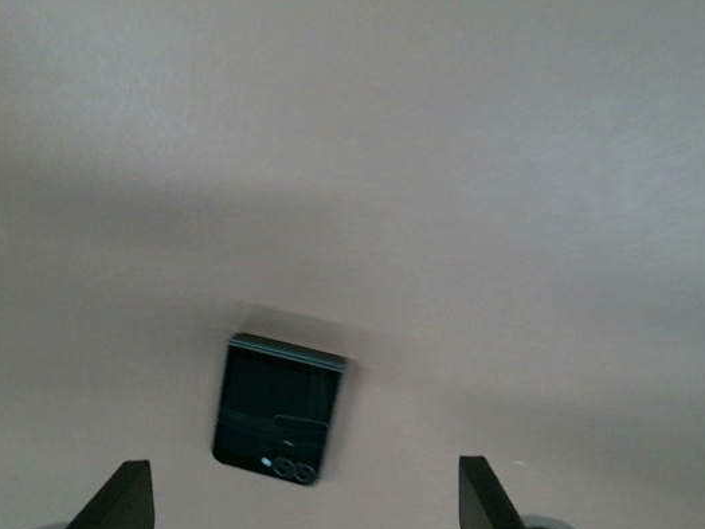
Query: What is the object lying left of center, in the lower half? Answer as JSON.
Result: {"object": "folded flip phone"}
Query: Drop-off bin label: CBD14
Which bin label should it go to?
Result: CBD14
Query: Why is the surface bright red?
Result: It isn't red; it's greyish beige.
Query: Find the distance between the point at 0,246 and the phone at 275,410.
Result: ~20.7 cm
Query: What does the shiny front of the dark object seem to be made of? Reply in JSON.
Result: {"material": "glass"}
